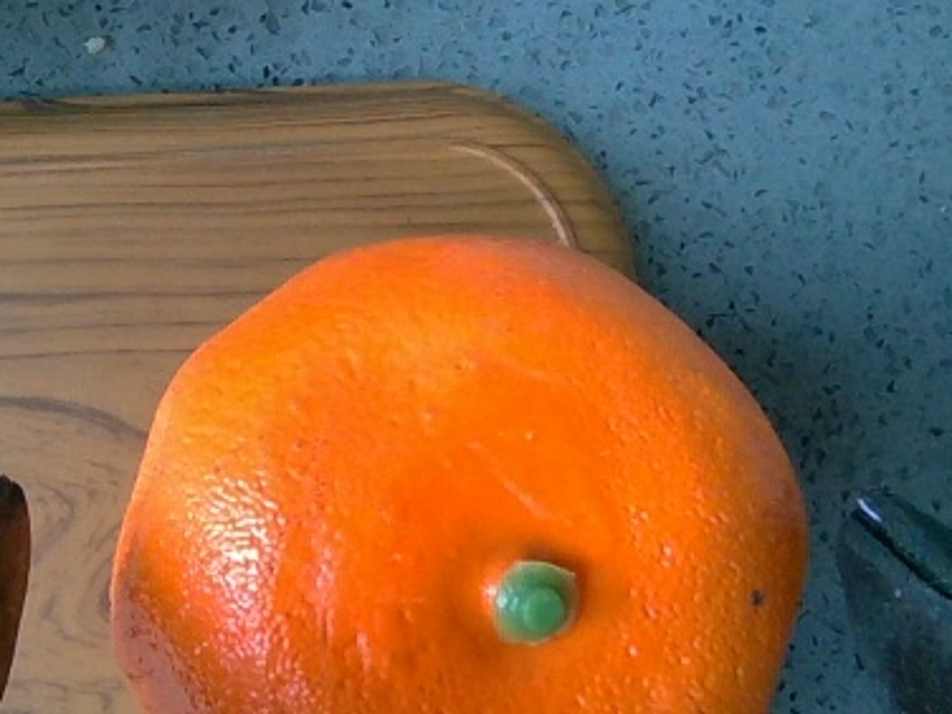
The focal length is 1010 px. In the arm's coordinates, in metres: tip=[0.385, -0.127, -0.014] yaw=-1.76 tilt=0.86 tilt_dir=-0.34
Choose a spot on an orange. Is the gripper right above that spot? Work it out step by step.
Orange: pixel (464, 548)
Going straight down, the gripper lands at: (423, 515)
Gap right in the image ≈ 0.001 m
Gap up in the image ≈ -0.004 m
Image right, in the arm's axes = (cos(yaw), sin(yaw)) = (cos(-1.76), sin(-1.76)) = (-0.188, -0.982)
Image up, in the arm's axes = (-sin(yaw), cos(yaw)) = (0.982, -0.188)
Move = gap right × image right + gap up × image up = 0.001 × (-0.188, -0.982) + (-0.004) × (0.982, -0.188) = (-0.004, 0.000) m
Goal = tip + move = (0.385, -0.127) + (-0.004, 0.000) = (0.381, -0.127) m
Length of the move = √((-0.004)² + 0.000²) = 0.004 m
Lined up (within 0.02 m)? 0.004 < 0.02, so yes
